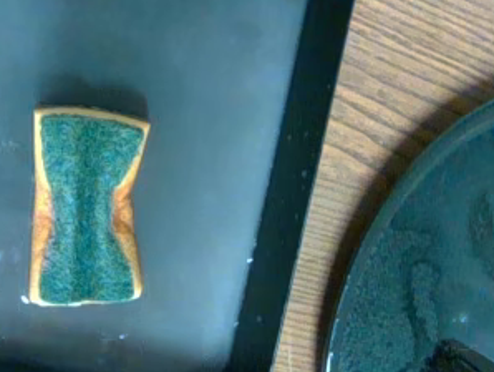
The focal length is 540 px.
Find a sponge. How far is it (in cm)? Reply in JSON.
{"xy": [88, 140], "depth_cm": 24.8}
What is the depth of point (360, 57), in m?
0.32
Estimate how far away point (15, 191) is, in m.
0.27
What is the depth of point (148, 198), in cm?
28.9
